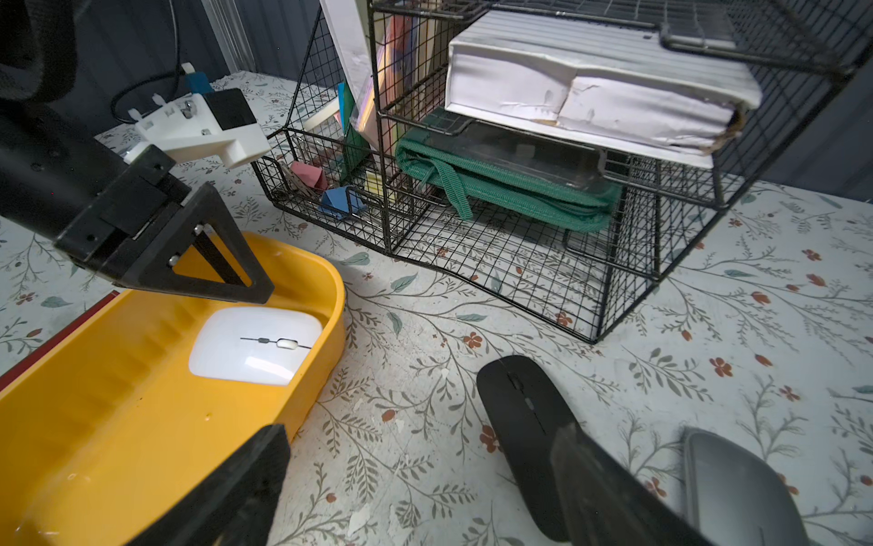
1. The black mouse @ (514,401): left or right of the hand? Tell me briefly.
The black mouse @ (514,401) lies to the gripper's right.
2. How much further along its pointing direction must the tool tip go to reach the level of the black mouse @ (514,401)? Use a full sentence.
The approach depth from the fingertips to the black mouse @ (514,401) is about 0.100 meters.
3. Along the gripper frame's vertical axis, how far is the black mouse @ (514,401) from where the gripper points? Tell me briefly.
Move 0.096 meters down.
